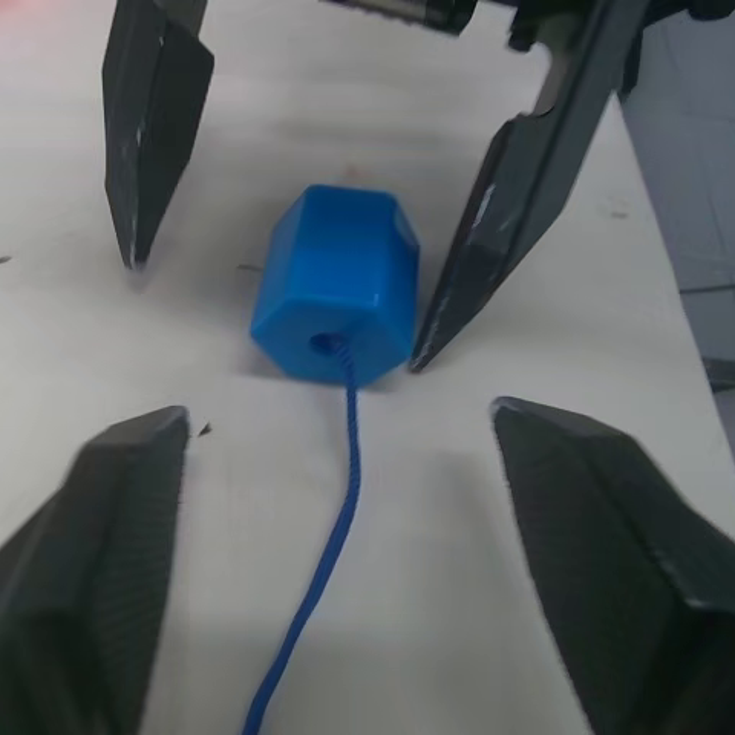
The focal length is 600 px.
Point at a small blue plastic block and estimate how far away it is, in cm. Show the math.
Position in the image: (340, 271)
Opposite edges: (326, 382), (349, 188)
Span in pixels = √((349 - 326)² + (382 - 188)²) = 195 px
True span ≈ 4.0 cm
Distance = focal length · true span / span in pixels = 600 · 4.0 / 195 = 12.3 cm
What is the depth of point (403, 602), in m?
0.11
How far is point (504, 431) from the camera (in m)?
0.10
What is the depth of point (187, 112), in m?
0.13
